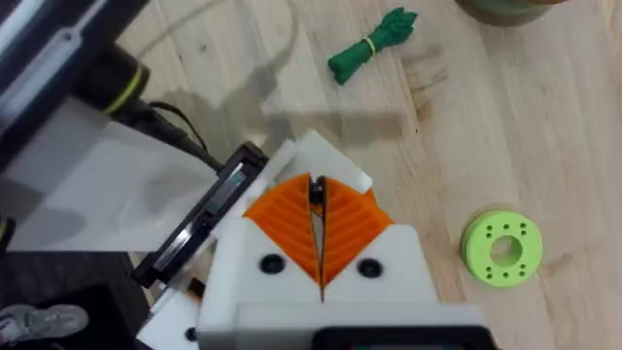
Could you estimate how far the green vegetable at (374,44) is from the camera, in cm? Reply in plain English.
In camera coordinates, the green vegetable at (374,44) has a depth of 36.6 centimeters.
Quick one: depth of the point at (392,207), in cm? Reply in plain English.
From the look of it, the point at (392,207) is 41.1 centimeters from the camera.
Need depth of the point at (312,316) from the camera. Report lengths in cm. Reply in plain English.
The camera is separated from the point at (312,316) by 10.8 centimeters.
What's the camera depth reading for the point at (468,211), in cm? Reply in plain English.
The point at (468,211) is at a depth of 41.6 centimeters.
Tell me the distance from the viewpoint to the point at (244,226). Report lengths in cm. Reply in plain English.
In camera coordinates, the point at (244,226) has a depth of 15.9 centimeters.
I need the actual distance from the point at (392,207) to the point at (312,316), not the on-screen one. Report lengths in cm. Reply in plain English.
In the real scene, the point at (392,207) and the point at (312,316) are separated by 31.6 centimeters, point to point.
